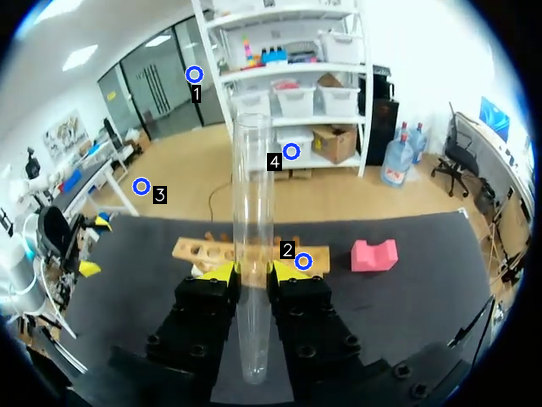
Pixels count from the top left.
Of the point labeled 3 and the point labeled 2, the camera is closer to the point labeled 2.
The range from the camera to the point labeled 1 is 2.51 m.
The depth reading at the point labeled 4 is 1.46 m.
